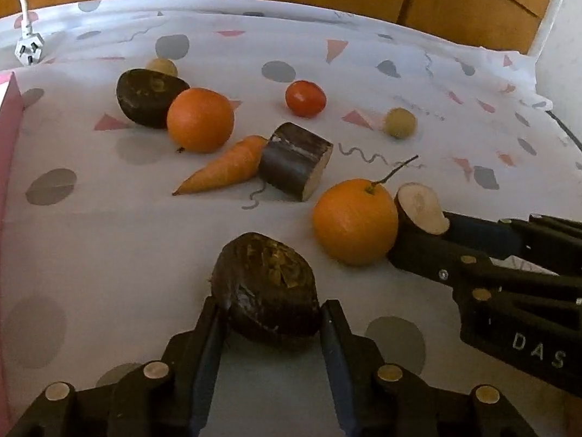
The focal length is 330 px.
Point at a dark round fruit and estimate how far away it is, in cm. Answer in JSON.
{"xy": [266, 289], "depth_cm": 10.4}
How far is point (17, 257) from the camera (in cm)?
12.0
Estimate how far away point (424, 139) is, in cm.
25.6
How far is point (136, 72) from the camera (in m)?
0.191
